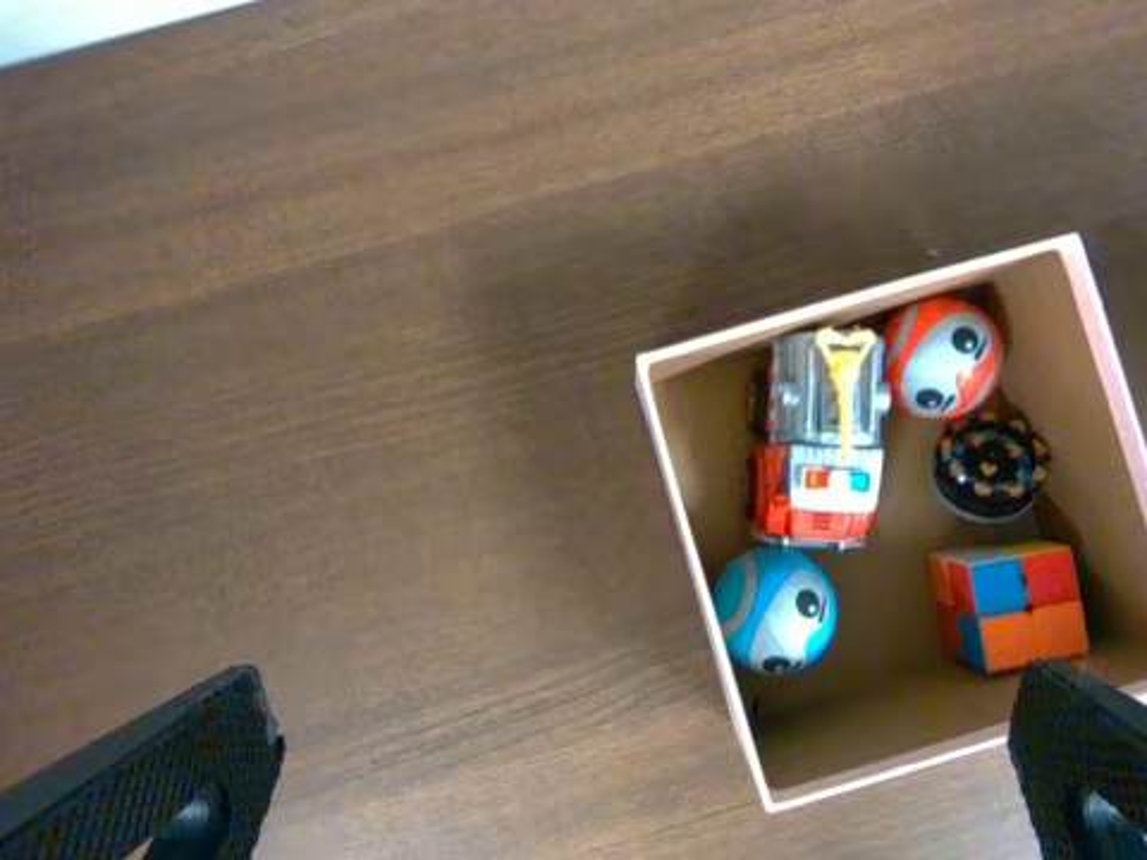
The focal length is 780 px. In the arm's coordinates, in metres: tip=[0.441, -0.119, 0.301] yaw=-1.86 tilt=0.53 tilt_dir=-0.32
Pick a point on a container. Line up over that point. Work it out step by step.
Container: at (689, 541)
Where the gripper would land: (637, 540)
Offset right in the image ~ 0.020 m
Offset up in the image ~ 0.007 m
Image right, in the arm's axes = (cos(yaw), sin(yaw)) = (cos(-1.86), sin(-1.86)) = (-0.285, -0.958)
Image up, in the arm's axes = (-sin(yaw), cos(yaw)) = (0.958, -0.285)
Move = offset right * image right + offset up * image up = 0.020 * (-0.285, -0.958) + 0.007 * (0.958, -0.285) = (0.001, -0.021) m
Target = tip + move = (0.441, -0.119) + (0.001, -0.021) = (0.442, -0.140) m
Length of the move = sqrt(0.001**2 + (-0.021)**2) = 0.021 m
Lined up already (within 0.02 m)? 0.021 >= 0.02, so no
